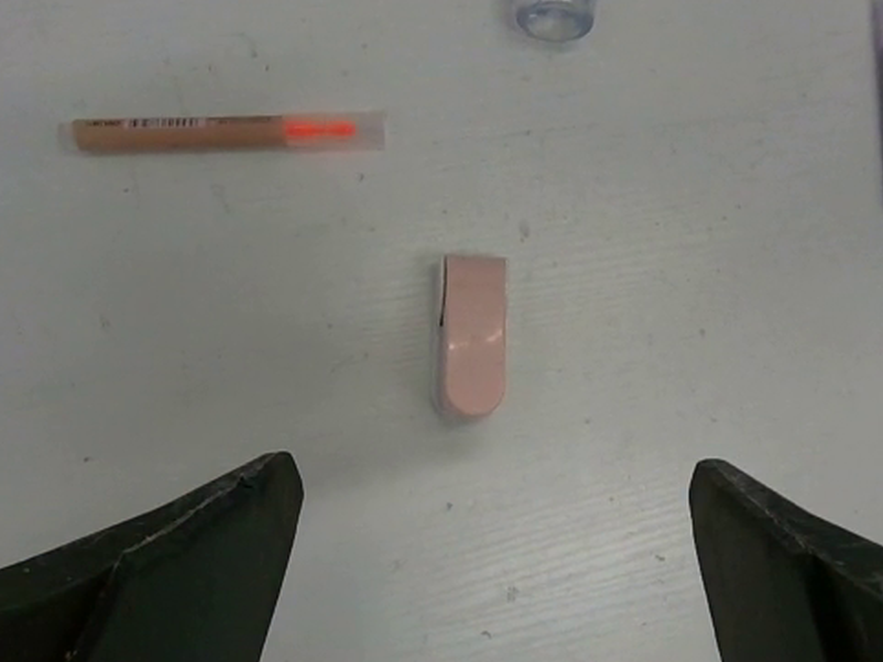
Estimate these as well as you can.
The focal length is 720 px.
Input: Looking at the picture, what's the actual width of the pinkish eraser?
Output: Around 2.4 cm.
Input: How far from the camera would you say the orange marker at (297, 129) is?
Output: Around 28.1 cm.
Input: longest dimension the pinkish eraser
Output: Around 6.1 cm.
